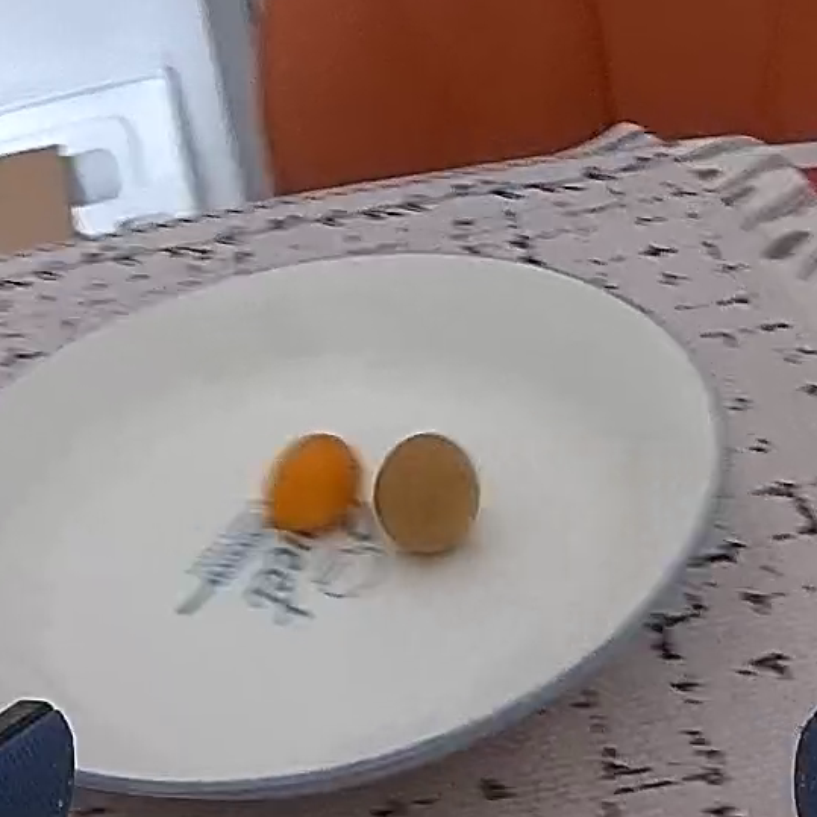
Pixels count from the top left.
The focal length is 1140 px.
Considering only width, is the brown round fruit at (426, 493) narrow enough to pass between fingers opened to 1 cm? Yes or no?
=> no
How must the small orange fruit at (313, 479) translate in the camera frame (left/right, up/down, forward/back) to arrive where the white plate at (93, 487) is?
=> left by 6.6 cm; down by 0.3 cm; forward by 2.5 cm
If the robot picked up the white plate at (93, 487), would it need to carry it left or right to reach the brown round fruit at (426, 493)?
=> right
